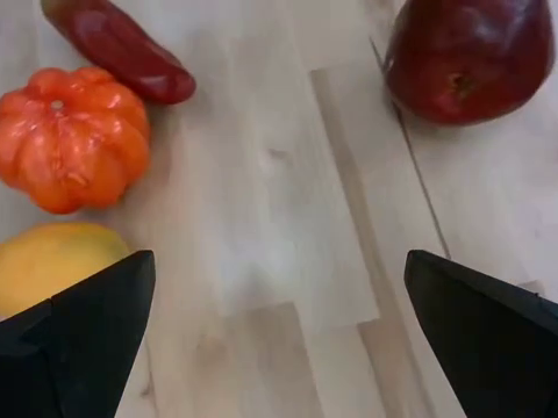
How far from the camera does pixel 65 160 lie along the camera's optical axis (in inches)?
6.82

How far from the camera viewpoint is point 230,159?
23.2 cm

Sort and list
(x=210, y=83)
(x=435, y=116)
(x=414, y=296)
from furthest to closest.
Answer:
(x=210, y=83) > (x=435, y=116) > (x=414, y=296)

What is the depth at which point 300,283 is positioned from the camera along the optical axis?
0.216 metres

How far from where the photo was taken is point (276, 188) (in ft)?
0.747

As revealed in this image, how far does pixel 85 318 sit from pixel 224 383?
15.9 cm

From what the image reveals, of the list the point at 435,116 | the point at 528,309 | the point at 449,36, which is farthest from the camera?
the point at 435,116

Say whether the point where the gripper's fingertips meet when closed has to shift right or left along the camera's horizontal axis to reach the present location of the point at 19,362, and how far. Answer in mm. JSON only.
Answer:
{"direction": "left", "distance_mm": 41}

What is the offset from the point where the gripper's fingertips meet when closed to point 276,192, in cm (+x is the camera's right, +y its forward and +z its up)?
(-0.6, 11.8, 2.8)

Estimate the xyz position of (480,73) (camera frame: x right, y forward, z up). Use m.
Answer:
(0.091, 0.175, 0.061)

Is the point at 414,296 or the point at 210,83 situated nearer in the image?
the point at 414,296

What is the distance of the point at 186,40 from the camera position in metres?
0.251

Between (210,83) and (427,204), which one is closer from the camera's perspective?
(427,204)

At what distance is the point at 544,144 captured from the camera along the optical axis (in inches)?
8.89

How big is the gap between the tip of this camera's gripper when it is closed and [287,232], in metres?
0.113

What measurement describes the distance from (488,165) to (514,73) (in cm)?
6.4

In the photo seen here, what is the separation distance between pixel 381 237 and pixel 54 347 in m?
0.186

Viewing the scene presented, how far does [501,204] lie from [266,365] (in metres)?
0.159

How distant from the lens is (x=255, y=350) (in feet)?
0.689

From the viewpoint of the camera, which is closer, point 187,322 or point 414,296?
point 414,296

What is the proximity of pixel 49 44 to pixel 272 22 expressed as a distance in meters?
0.158

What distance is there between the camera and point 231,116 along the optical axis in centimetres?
23.8

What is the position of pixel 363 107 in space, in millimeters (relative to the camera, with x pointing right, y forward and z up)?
(51, 235, 62)

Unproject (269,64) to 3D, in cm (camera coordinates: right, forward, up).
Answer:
(-0.7, 24.4, 9.3)

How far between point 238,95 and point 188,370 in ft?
0.551

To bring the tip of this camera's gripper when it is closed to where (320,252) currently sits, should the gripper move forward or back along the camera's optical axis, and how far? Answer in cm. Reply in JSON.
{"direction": "forward", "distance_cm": 11.0}

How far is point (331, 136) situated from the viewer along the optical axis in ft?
0.764
